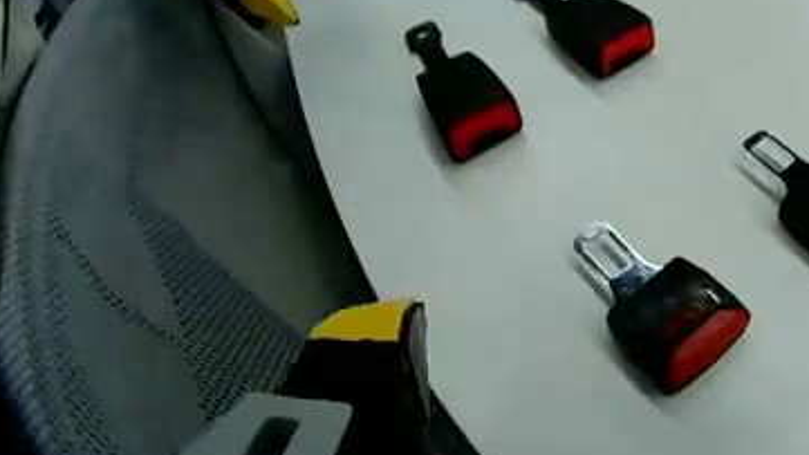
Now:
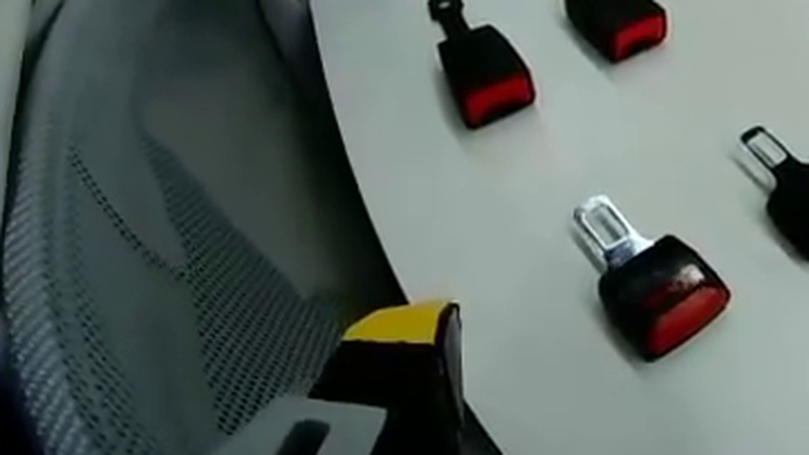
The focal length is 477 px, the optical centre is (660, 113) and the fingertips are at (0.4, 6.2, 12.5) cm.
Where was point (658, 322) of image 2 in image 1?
[675, 353]
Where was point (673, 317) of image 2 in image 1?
[690, 346]
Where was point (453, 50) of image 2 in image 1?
[433, 81]
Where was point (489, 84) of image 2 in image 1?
[473, 113]
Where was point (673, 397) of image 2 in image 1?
[694, 428]
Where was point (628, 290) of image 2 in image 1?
[639, 320]
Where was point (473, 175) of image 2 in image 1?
[464, 210]
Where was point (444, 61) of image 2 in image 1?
[425, 94]
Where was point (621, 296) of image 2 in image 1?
[632, 327]
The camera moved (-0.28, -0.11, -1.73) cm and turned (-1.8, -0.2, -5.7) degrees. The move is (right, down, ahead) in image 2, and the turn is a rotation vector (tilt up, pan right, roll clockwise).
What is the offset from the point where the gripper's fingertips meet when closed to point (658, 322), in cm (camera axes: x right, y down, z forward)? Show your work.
Same point in image 1: (675, 353)
Lens distortion: too large to triangulate
Estimated depth ≈ 20.5 cm
Right of the camera ≈ -0.1 cm
Down from the camera ≈ 9.6 cm
Offset = (right, down, depth) − fingertips = (-0.1, 9.6, 20.5) − (0.4, 6.2, 12.5) = (-0.5, 3.4, 8.0) cm
Between the fingers? no
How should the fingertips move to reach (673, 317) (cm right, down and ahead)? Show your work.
Same point in image 1: (690, 346)
Lens distortion: too large to triangulate
Estimated depth ≈ 20.7 cm
Right of the camera ≈ 0.6 cm
Down from the camera ≈ 9.5 cm
Offset = (right, down, depth) − fingertips = (0.6, 9.5, 20.7) − (0.4, 6.2, 12.5) = (0.2, 3.3, 8.2) cm
Between the fingers? no
